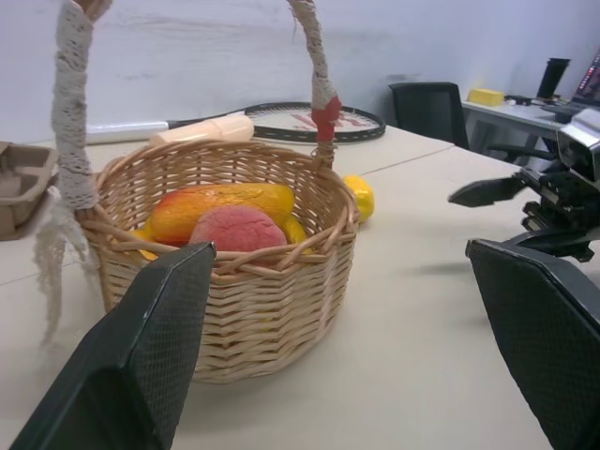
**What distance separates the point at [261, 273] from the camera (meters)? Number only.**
0.208

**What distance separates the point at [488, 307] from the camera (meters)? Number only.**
0.091

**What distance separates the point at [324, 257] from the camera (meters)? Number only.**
0.226

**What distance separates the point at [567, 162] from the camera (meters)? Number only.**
0.293

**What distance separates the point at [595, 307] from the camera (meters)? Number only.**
0.063

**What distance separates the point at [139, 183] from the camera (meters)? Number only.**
0.312

